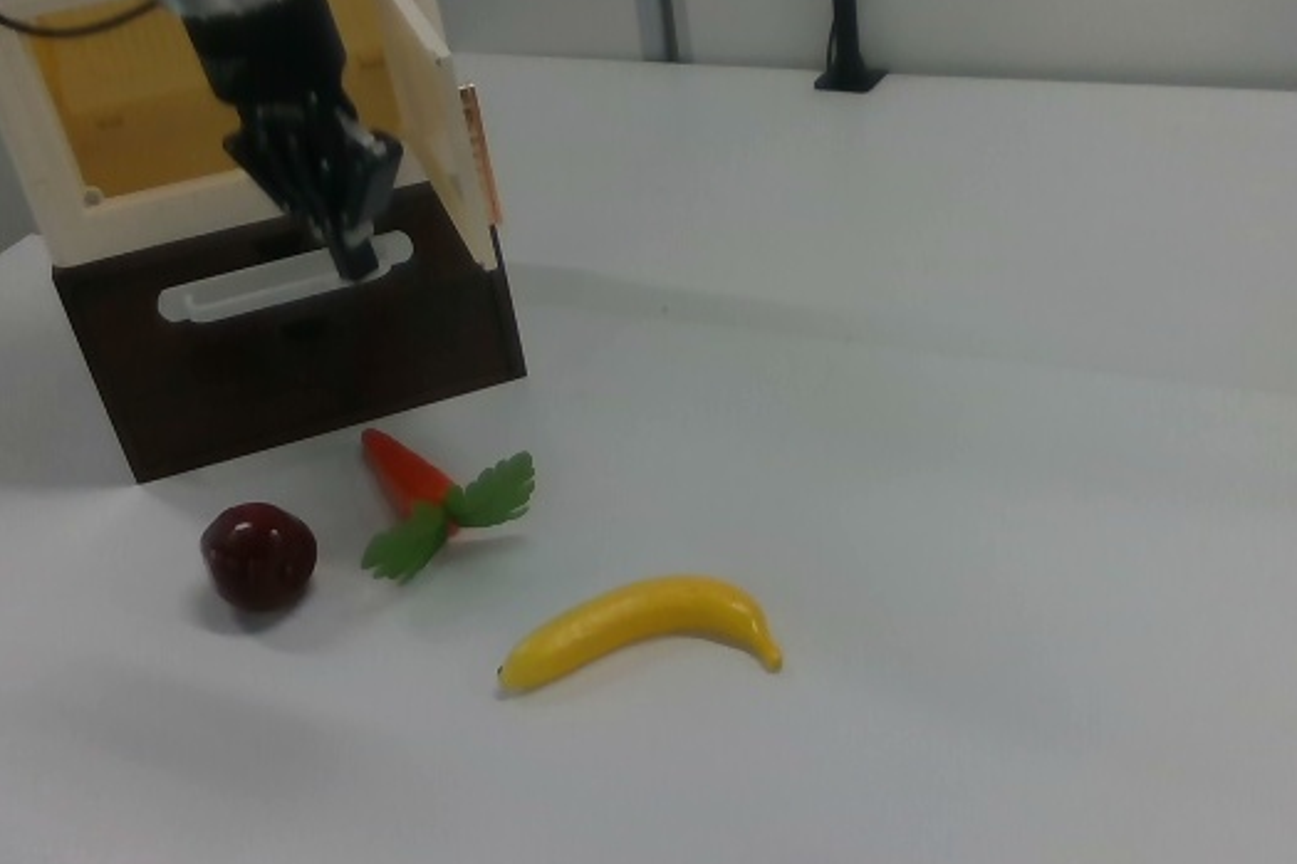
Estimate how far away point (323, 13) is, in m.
0.79
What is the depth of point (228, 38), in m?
0.77
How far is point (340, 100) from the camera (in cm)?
81.1
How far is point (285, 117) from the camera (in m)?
0.83
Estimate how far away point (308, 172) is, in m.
0.83
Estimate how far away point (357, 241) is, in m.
0.87
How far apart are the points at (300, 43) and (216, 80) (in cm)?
5.2
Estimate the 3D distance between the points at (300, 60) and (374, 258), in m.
0.14
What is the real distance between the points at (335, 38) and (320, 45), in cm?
1.4
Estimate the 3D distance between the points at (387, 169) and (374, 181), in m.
0.01
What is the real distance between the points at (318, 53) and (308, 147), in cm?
5.5
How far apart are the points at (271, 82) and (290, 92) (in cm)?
1.1
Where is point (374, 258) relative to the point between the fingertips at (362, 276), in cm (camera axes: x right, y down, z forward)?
1.0, -0.9, -1.3
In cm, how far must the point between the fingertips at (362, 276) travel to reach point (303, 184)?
6.9
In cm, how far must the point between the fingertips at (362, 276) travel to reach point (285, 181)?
7.5
